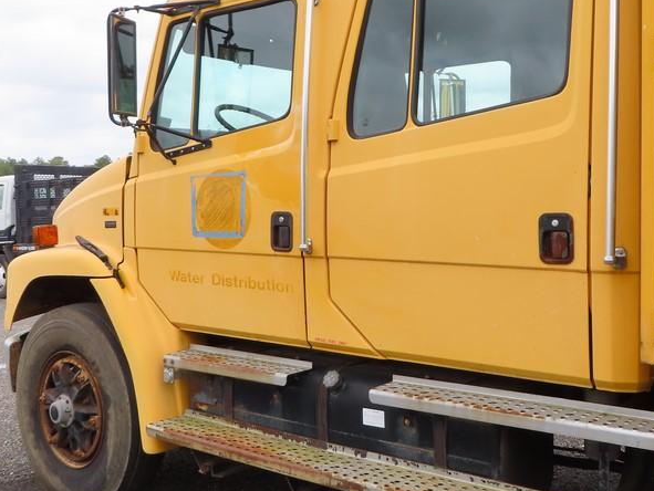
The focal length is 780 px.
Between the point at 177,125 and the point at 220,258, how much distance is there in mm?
768

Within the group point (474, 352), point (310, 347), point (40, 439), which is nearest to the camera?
point (474, 352)

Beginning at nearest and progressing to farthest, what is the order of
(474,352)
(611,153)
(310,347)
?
(611,153) → (474,352) → (310,347)

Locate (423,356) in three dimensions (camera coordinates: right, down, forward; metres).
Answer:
(0.39, 0.44, 3.10)

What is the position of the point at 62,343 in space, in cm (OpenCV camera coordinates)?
(-147, 54, 442)

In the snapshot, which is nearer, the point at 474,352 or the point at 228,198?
the point at 474,352

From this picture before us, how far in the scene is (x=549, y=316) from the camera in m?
2.69

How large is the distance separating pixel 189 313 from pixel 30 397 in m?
1.31

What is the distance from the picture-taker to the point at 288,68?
3.57m

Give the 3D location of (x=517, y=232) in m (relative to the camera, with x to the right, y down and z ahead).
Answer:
(0.68, -0.05, 2.73)

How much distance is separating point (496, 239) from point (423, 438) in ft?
3.08

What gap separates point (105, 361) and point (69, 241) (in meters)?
0.90

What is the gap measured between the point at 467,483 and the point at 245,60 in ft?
7.25

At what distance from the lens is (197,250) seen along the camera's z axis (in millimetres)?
3892

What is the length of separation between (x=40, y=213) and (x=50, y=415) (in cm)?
1170

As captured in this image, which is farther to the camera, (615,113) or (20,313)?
(20,313)

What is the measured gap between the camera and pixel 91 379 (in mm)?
4285

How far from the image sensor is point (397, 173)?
10.1ft

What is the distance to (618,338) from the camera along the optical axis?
8.29ft

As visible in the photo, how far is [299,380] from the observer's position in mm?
3640

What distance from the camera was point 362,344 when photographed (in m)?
3.29

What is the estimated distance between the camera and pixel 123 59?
382 cm

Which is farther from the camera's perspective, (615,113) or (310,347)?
(310,347)
